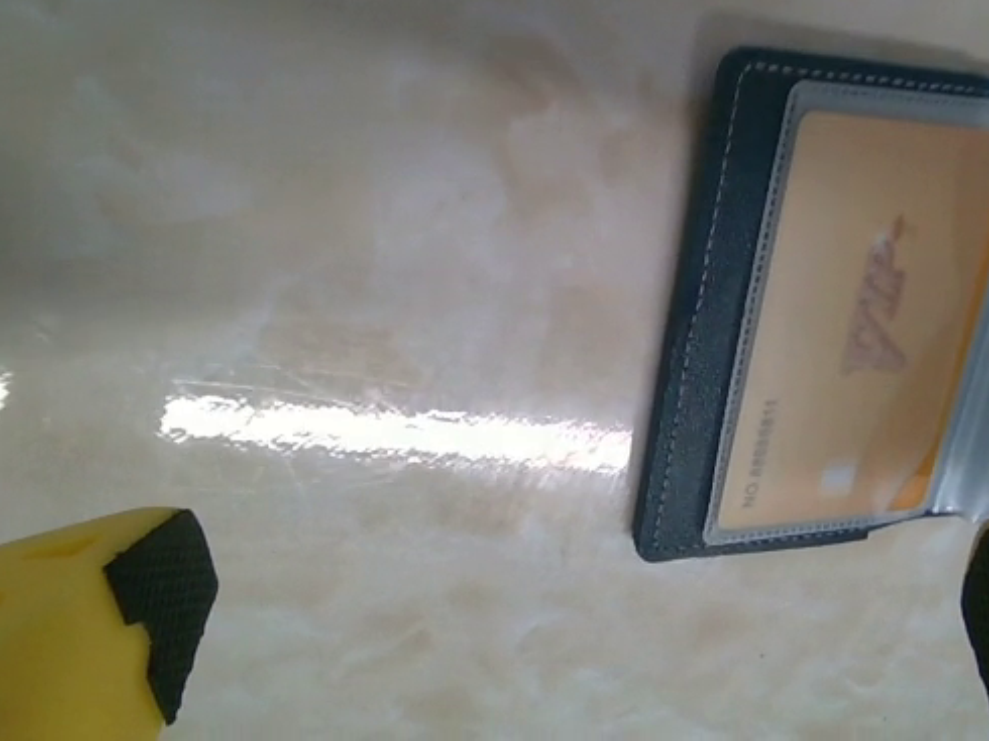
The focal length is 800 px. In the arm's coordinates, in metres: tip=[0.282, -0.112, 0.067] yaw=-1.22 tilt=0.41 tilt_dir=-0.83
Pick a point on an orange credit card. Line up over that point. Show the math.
Orange credit card: at (895, 210)
Spot straight below the gripper: (471, 370)
Gap right in the image ≈ 0.083 m
Gap up in the image ≈ 0.025 m
Image right, in the arm's axes = (cos(yaw), sin(yaw)) = (cos(-1.22), sin(-1.22)) = (0.344, -0.939)
Image up, in the arm's axes = (-sin(yaw), cos(yaw)) = (0.939, 0.344)
Move = gap right · image right + gap up · image up = 0.083 · (0.344, -0.939) + 0.025 · (0.939, 0.344) = (0.052, -0.069) m
New position = tip + move = (0.282, -0.112) + (0.052, -0.069) = (0.334, -0.181) m
Distance to move = √(0.052² + (-0.069)²) = 0.086 m
Lined up before the move (within 0.02 m)? 0.086 ≥ 0.02, so no
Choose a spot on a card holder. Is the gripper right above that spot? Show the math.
Card holder: at (951, 281)
Spot straight below the gripper: (471, 370)
Gap right in the image ≈ 0.098 m
Gap up in the image ≈ 0.009 m
Image right, in the arm's axes = (cos(yaw), sin(yaw)) = (cos(-1.22), sin(-1.22)) = (0.344, -0.939)
Image up, in the arm's axes = (-sin(yaw), cos(yaw)) = (0.939, 0.344)
Move = gap right · image right + gap up · image up = 0.098 · (0.344, -0.939) + 0.009 · (0.939, 0.344) = (0.042, -0.089) m
New position = tip + move = (0.282, -0.112) + (0.042, -0.089) = (0.324, -0.201) m
Distance to move = √(0.042² + (-0.089)²) = 0.098 m
Lined up (within 0.02 m)? 0.098 ≥ 0.02, so no
